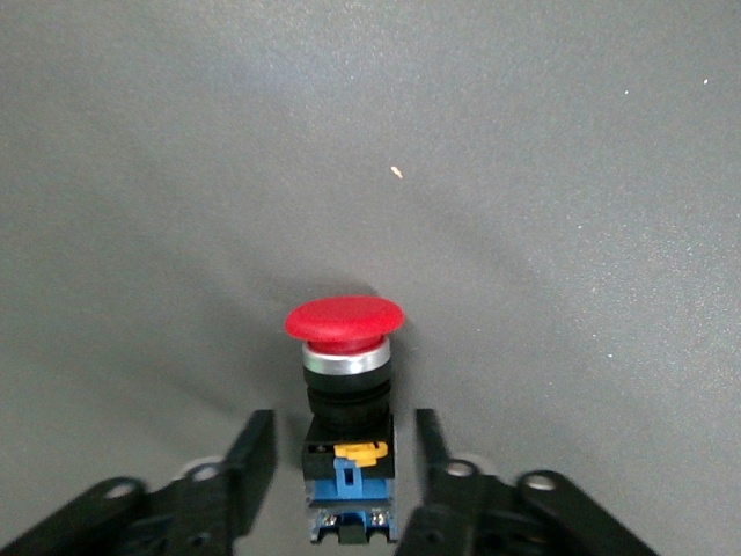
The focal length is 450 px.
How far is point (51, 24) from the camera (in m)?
0.152
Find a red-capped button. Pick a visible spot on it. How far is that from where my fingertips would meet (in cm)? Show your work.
Where the fingertips would meet: at (345, 452), depth ≈ 16.4 cm
Red-capped button: at (345, 324), depth ≈ 13.4 cm
Forward = object depth - fingertip depth = 13.4 - 16.4 = -3.0 cm
Right of the fingertips ≈ 0.2 cm
Down from the fingertips ≈ -5.0 cm
Total distance = √(forward² + right² + down²) = √((-3.0)² + 0.2² + (-5.0)²) = 5.8 cm
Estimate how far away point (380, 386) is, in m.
0.143
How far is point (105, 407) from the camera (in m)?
0.180
